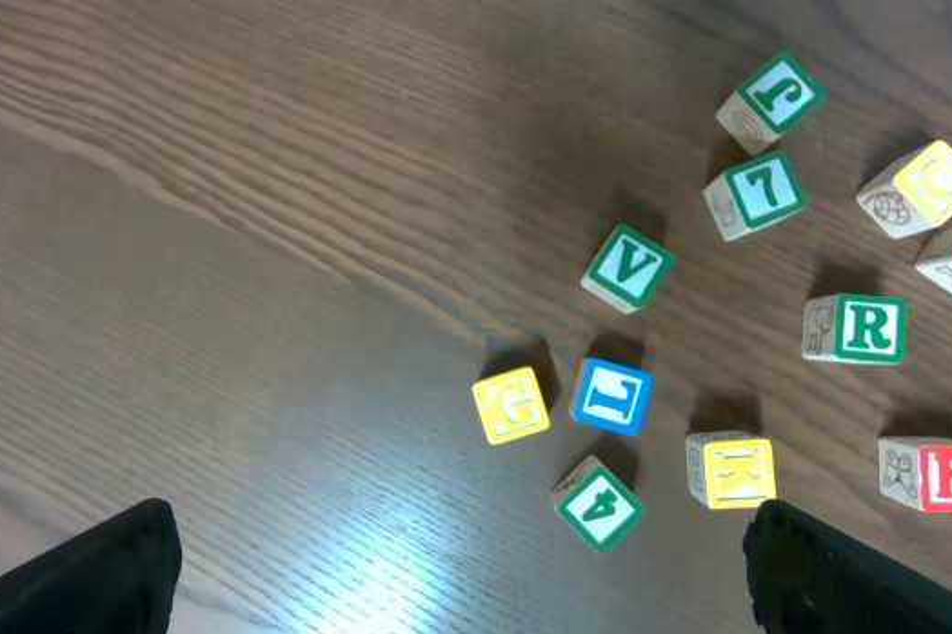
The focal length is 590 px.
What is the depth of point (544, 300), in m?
0.306
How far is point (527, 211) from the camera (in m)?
0.310
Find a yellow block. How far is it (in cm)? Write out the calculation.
Pixel: (507, 393)
Edges: (479, 415), (542, 396)
Apparent size = √((542 − 479)² + (415 − 396)²) = 66 px
Real size ≈ 3.0 cm
Depth = focal length × real size ÷ apparent size = 590 × 3.0 ÷ 66 = 26.8 cm
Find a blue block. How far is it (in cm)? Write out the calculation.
Pixel: (611, 389)
Edges: (577, 388), (645, 406)
Apparent size = √((645 − 577)² + (406 − 388)²) = 70 px
Real size ≈ 3.2 cm
Depth = focal length × real size ÷ apparent size = 590 × 3.2 ÷ 70 = 27.0 cm
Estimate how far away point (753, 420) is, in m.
0.294
